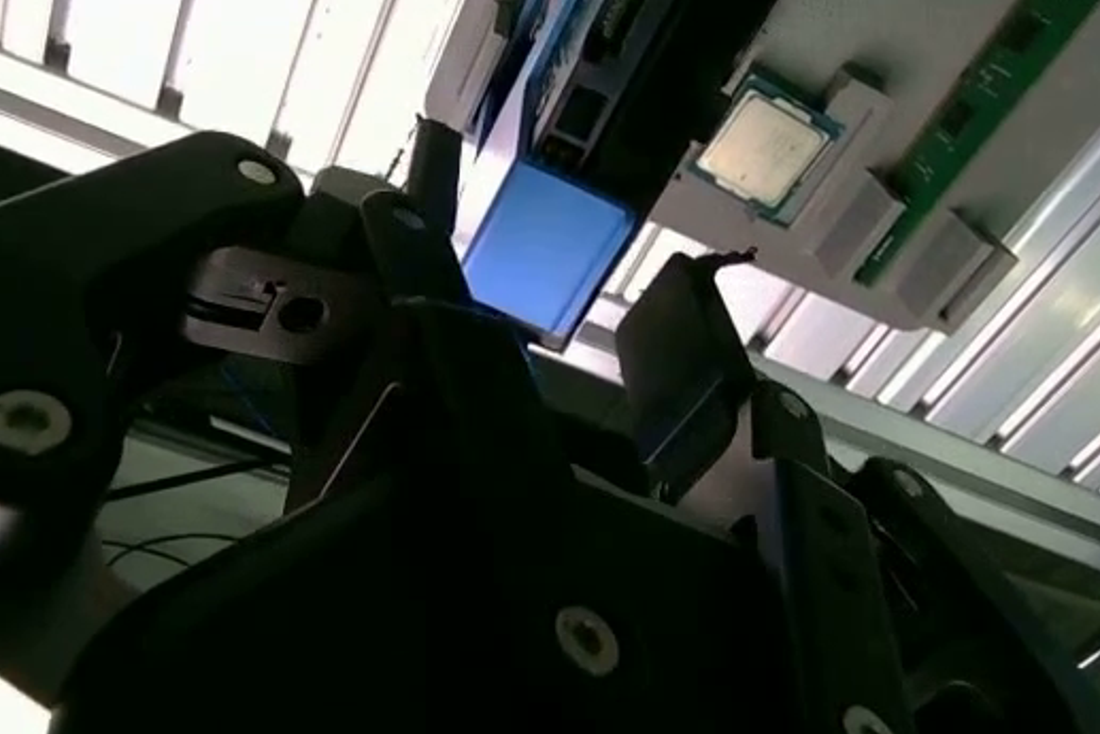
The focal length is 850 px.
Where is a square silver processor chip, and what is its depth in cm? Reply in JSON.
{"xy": [764, 145], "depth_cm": 27.5}
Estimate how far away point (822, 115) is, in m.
0.272
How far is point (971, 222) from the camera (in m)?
0.294
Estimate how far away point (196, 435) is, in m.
1.232
